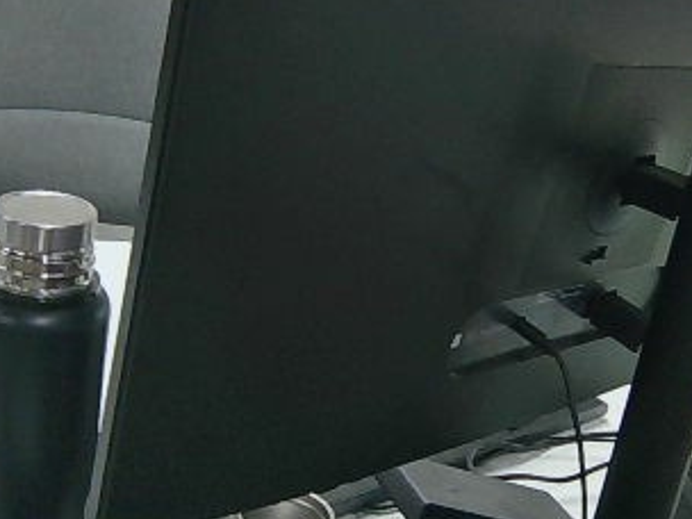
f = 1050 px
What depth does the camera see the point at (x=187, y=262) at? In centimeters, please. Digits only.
39.7
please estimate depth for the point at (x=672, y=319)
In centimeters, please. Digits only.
50.4
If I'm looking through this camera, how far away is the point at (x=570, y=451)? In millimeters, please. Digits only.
829
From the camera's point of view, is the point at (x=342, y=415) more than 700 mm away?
No.
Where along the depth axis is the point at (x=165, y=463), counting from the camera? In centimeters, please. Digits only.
44.1
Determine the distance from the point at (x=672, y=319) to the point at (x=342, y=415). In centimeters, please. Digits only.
16.7
